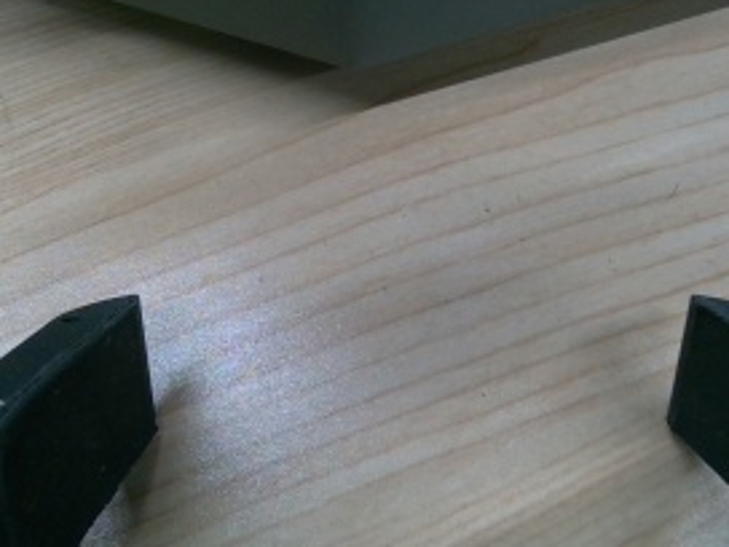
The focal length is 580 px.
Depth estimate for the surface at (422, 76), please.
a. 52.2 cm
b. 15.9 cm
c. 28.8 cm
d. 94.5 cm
b
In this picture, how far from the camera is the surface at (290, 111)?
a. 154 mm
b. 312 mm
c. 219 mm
a
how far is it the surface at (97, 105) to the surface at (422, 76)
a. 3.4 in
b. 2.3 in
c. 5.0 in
a
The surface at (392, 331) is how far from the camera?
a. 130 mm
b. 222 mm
a
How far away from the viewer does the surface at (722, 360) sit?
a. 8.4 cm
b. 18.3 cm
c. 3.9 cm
a
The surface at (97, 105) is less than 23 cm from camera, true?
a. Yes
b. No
a
